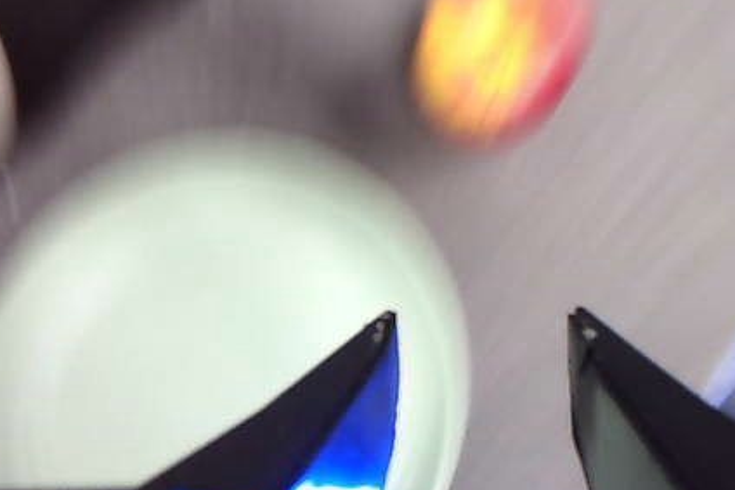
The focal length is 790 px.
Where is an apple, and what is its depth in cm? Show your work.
Position in the image: (498, 35)
Edge pixels: (424, 12), (579, 64)
Size in pixels = √((579 − 424)² + (64 − 12)²) = 163 px
Real size ≈ 6.7 cm
Depth = focal length × real size / size in pixels = 790 × 6.7 / 163 = 32.5 cm
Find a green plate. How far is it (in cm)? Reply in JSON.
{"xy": [195, 315], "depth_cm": 34.0}
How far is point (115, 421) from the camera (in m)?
0.33
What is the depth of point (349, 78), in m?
0.37
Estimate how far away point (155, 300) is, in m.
0.34
